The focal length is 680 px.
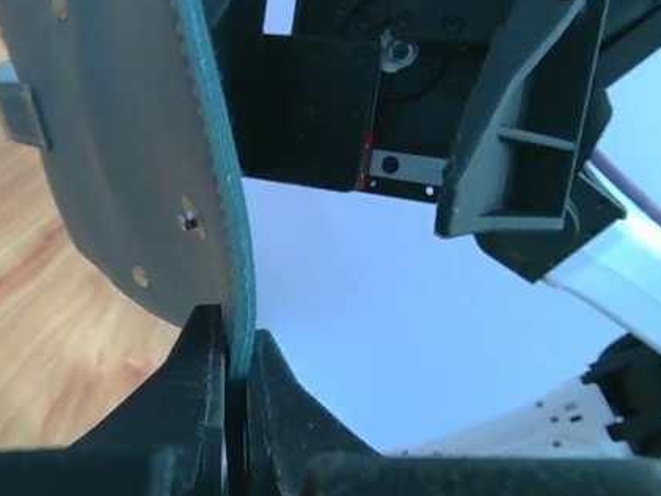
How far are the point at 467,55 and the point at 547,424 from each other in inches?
14.17

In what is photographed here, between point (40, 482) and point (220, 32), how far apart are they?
0.180m

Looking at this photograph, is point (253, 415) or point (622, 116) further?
point (622, 116)

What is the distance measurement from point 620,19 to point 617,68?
0.026 m

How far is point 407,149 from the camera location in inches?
9.32

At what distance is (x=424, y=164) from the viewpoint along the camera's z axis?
228 mm

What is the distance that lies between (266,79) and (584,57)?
0.099m

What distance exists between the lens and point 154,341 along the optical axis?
2.087 ft

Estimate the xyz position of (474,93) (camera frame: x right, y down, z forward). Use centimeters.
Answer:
(3.2, -3.5, 15.7)

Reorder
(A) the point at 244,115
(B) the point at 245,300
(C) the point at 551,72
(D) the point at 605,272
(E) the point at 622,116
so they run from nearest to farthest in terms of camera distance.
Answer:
(B) the point at 245,300, (C) the point at 551,72, (A) the point at 244,115, (D) the point at 605,272, (E) the point at 622,116

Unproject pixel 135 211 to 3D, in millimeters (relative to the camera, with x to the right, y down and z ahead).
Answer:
(-46, -9, 154)

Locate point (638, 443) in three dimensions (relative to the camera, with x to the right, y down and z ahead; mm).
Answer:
(202, 130, 477)

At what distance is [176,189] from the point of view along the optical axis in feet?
0.439

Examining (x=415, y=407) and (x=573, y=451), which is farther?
(x=415, y=407)

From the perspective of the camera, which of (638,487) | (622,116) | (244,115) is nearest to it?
(638,487)

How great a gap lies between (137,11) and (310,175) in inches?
4.65

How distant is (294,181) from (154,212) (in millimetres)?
93

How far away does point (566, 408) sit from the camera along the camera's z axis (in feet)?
1.661

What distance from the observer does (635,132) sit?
2.438ft

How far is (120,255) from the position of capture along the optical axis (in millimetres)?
171

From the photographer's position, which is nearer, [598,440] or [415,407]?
[598,440]

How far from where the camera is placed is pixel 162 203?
141mm

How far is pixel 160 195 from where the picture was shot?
0.141m
